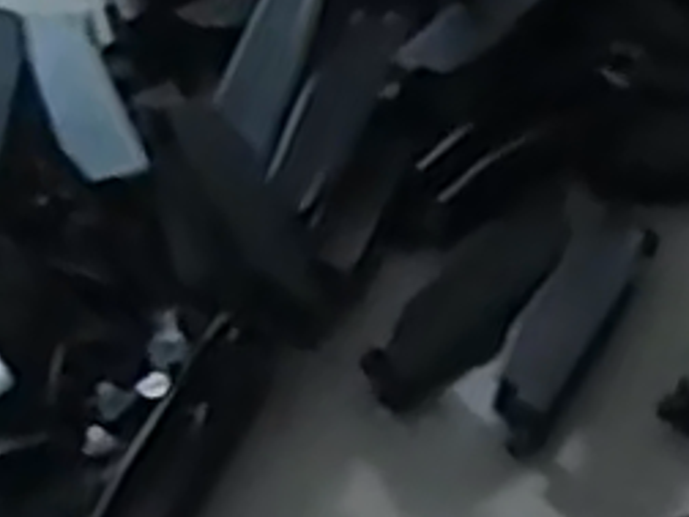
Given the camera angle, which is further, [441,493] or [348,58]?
[348,58]

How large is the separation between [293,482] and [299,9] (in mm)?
125

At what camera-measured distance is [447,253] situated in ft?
1.34

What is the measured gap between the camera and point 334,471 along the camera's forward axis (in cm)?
38.2

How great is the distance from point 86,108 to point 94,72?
0.01 metres

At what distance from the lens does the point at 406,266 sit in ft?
1.33

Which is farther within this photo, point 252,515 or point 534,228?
point 534,228

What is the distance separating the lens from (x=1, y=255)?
0.41 m

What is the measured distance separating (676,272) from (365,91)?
9.3 centimetres

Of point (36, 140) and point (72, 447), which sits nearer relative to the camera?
point (72, 447)

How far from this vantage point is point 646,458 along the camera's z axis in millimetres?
393

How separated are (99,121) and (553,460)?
0.14 metres

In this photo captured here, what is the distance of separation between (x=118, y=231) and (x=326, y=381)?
0.228ft

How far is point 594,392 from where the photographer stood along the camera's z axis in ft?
1.32

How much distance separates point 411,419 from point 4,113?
0.433 feet

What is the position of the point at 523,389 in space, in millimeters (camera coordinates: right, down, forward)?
(42, 31, 381)

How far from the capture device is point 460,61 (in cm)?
42.1

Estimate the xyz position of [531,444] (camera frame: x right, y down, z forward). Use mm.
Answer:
(45, 45, 390)

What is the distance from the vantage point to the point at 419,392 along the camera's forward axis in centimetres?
39.0

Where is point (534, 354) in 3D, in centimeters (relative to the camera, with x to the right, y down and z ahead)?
(4.5, 2.3, 38.7)

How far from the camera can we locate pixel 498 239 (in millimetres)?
409
